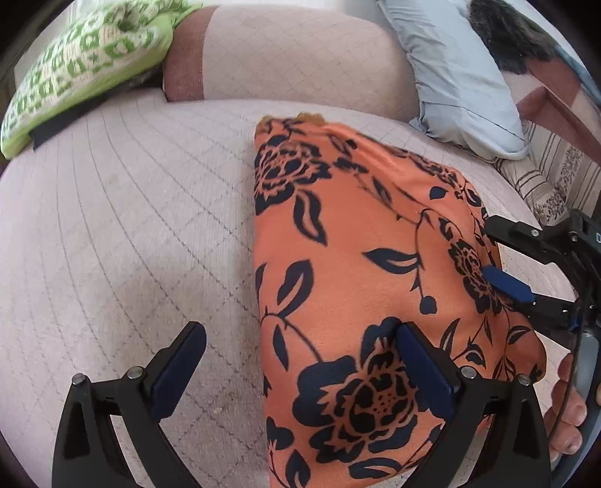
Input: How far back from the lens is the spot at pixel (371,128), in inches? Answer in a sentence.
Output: The spot at pixel (371,128) sits 12.4in from the camera.
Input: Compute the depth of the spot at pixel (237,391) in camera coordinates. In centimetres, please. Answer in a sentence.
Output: Looking through the camera, the spot at pixel (237,391) is about 12.1cm away.
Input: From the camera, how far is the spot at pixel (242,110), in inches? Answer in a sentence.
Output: The spot at pixel (242,110) has a depth from the camera of 11.7in.
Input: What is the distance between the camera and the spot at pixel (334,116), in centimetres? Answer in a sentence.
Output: Along the camera's viewing axis, the spot at pixel (334,116) is 31.7cm out.
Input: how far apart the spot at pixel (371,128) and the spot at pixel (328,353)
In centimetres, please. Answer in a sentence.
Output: Between the spot at pixel (371,128) and the spot at pixel (328,353), the distance is 34.8cm.
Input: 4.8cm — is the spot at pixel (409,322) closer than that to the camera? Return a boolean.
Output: false
